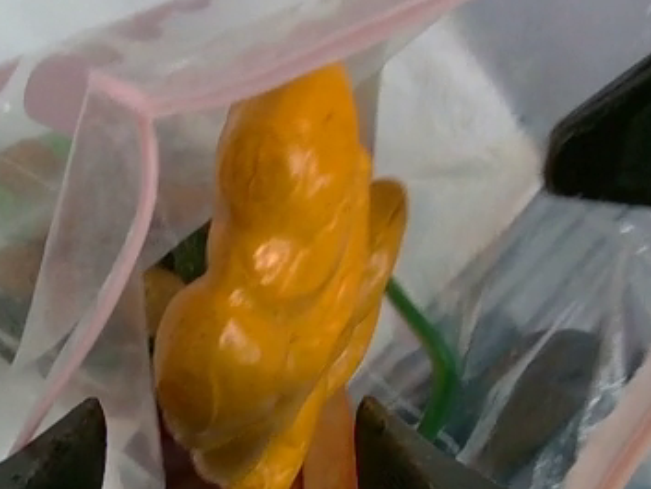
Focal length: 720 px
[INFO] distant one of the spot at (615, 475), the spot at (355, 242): the spot at (615, 475)
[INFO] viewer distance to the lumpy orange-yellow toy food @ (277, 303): 0.125 m
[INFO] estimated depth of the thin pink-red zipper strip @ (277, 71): 0.121 m
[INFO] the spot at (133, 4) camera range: 0.444 m
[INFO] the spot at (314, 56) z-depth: 0.120 m
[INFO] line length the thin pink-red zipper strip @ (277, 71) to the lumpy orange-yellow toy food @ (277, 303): 0.038 m
